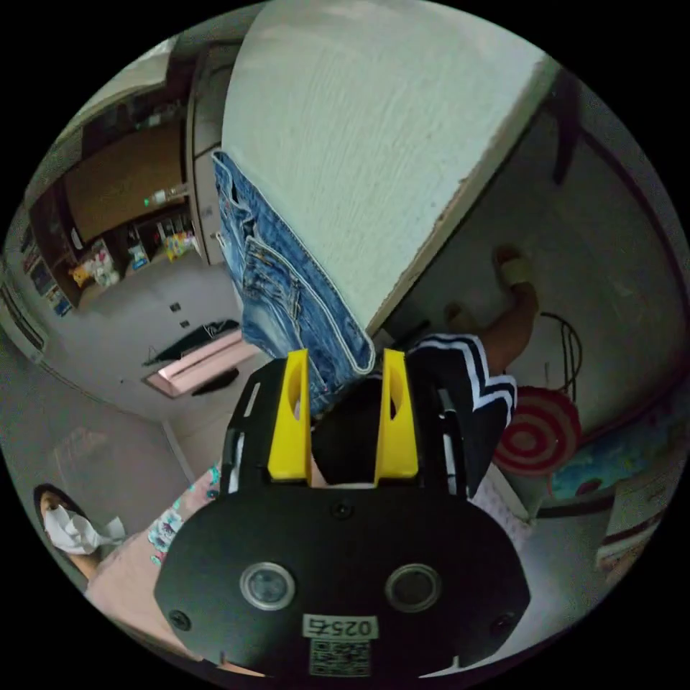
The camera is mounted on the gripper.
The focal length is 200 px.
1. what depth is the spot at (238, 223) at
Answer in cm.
About 19.9 cm
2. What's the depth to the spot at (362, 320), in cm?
About 13.2 cm
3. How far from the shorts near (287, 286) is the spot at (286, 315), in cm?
About 4.6 cm
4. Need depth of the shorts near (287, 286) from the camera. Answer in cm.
About 18.8 cm
